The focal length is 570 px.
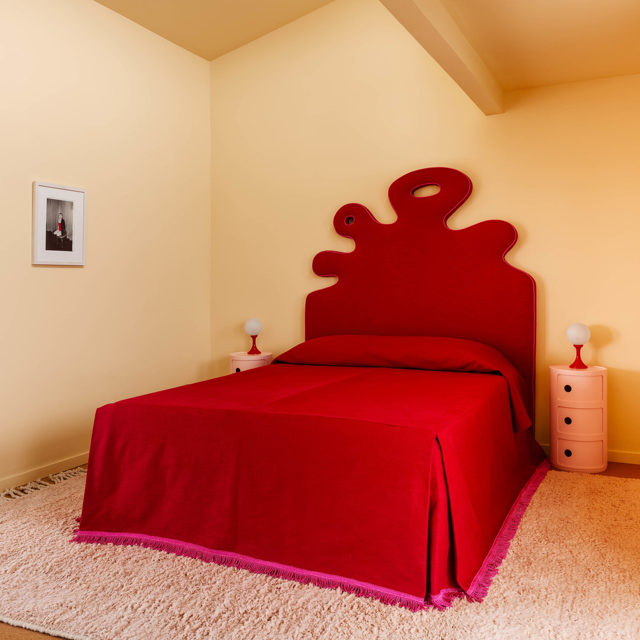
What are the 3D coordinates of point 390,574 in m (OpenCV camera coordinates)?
(0.22, 0.79, 1.75)

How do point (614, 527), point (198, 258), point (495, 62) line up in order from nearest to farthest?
point (614, 527), point (495, 62), point (198, 258)

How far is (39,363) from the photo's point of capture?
3.11 meters

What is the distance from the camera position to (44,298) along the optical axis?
3.13m

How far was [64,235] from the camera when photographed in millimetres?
3234

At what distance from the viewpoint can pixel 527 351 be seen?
3.34 m

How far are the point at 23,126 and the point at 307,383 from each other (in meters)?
2.04

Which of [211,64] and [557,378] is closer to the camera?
[557,378]

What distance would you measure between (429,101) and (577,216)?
1.19 m

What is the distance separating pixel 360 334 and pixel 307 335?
1.38 feet

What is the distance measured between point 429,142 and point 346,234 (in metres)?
0.80

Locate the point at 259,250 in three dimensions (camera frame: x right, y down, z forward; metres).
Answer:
(-0.46, -0.52, 4.26)

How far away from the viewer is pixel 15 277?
2.98 metres

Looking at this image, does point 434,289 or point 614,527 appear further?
point 434,289

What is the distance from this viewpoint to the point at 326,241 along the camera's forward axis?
401 centimetres

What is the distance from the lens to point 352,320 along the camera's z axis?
3844mm

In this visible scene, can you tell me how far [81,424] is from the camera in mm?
3354

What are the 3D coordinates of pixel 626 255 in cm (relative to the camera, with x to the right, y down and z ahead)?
(172, -36, 317)

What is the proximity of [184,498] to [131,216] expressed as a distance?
223 centimetres

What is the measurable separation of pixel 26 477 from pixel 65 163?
1.76 m

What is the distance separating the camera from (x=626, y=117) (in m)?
3.17

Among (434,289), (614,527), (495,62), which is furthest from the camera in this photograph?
(434,289)
